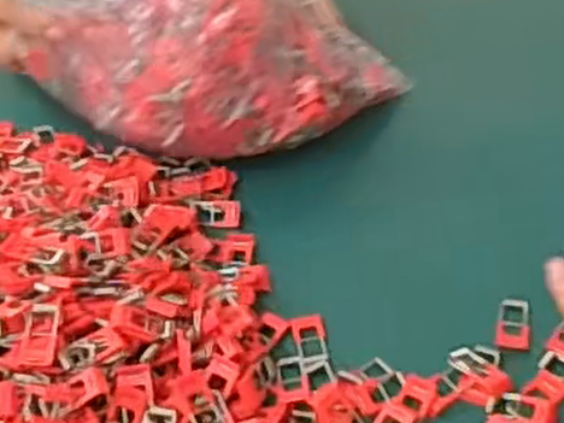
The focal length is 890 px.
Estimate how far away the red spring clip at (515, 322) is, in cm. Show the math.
Opposite edges: (513, 299), (513, 352)
Physical size ≈ 3.2 cm
Size in pixels = 352 − 299 = 53 px
Distance = focal length × physical size / size in pixels = 890 × 3.2 / 53 = 53.7 cm
